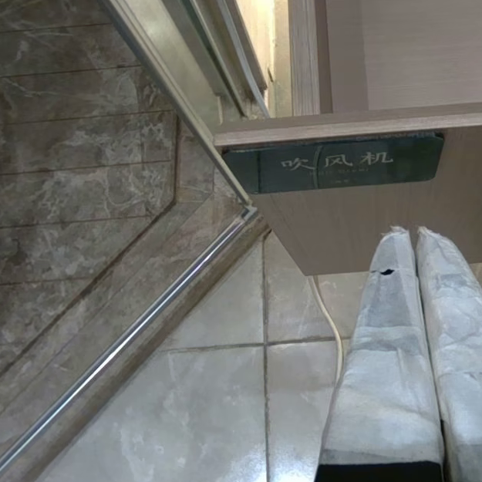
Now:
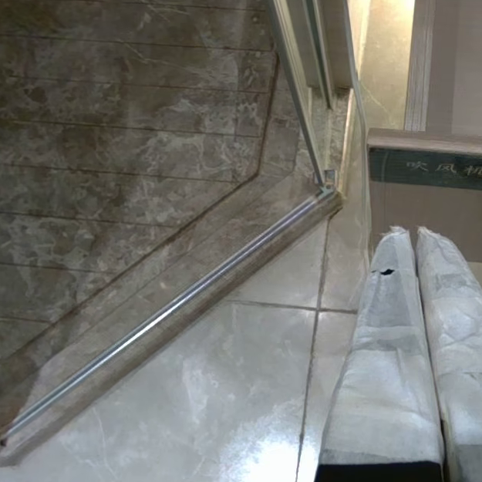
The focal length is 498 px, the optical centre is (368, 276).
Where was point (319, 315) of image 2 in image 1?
[268, 349]
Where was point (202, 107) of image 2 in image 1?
[101, 137]
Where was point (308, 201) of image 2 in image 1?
[234, 224]
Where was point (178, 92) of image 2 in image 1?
[71, 123]
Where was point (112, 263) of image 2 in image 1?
[20, 331]
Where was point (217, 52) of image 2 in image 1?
[109, 73]
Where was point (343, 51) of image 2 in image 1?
[242, 47]
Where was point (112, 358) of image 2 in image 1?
[32, 442]
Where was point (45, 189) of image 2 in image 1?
out of view
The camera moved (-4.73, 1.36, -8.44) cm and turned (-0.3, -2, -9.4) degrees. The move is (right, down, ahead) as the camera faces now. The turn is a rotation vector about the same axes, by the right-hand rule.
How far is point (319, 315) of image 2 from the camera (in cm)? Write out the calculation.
In image 1: (268, 349)
Lens distortion: small
Corrected for the turn = (268, 349) rotated by (0.3, 2, 9.4) degrees = (276, 330)
Disparity in x = 276 - 319 = -43 px
Pixels from centre = 276 - 368 = -92 px
Depth = (focal length · move right - pixels from centre · move ahead) / disparity = (498 · (-4.73) - (-92) · (-8.44)) / (-43) = (-2355.54 - 776.48) / (-43) = -3132.02 / (-43) = 72.8 cm
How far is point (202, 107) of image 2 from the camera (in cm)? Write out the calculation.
In image 1: (101, 137)
Lens distortion: small
Corrected for the turn = (101, 137) rotated by (0.3, 2, 9.4) degrees = (148, 97)
Disparity in x = 148 - 202 = -54 px
Pixels from centre = 148 - 368 = -220 px
Depth = (focal length · move right - pixels from centre · move ahead) / disparity = (498 · (-4.73) - (-220) · (-8.44)) / (-54) = (-2355.54 - 1856.8) / (-54) = -4212.34 / (-54) = 78.0 cm
